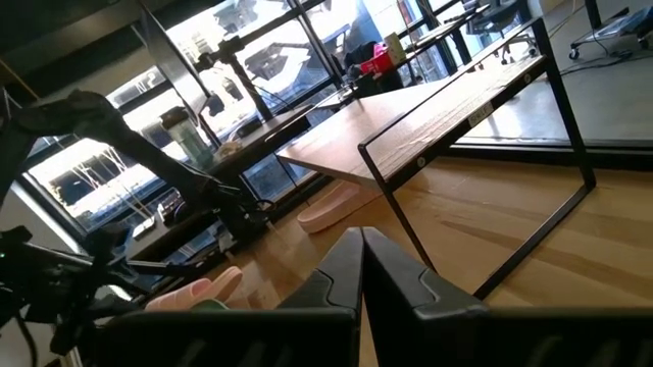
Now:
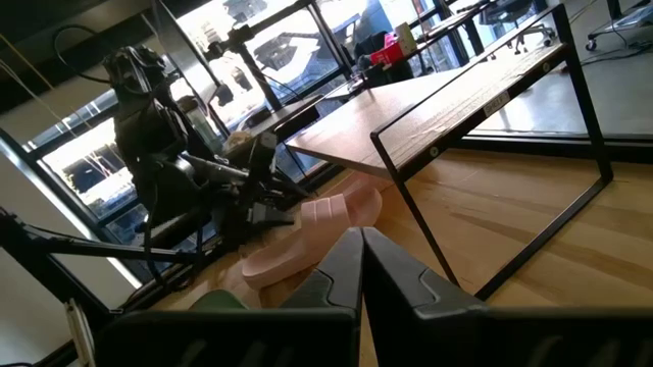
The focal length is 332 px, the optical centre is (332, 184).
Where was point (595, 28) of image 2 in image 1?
[577, 37]
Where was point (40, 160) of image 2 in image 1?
[26, 173]
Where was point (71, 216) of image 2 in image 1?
[59, 230]
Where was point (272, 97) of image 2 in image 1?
[263, 107]
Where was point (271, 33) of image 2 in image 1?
[262, 43]
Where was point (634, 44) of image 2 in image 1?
[614, 53]
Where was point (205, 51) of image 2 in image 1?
[195, 62]
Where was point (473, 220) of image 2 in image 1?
[463, 228]
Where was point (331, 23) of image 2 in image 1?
[321, 34]
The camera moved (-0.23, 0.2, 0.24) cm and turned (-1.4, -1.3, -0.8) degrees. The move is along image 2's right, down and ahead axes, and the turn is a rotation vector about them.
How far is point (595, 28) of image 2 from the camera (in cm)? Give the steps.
Same point in image 1: (577, 37)
Lens distortion: small
Corrected for the turn = (577, 37) rotated by (1.4, 1.3, 0.8) degrees = (594, 28)
Shift in x = 594 - 595 = -1 px, too small to triangulate
Estimated depth ≈ 303.9 cm
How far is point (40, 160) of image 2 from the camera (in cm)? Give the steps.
Same point in image 1: (26, 173)
Lens distortion: small
Corrected for the turn = (26, 173) rotated by (1.4, 1.3, 0.8) degrees = (40, 161)
Shift in y = 161 - 160 = 1 px, too small to triangulate
Estimated depth ≈ 312.4 cm
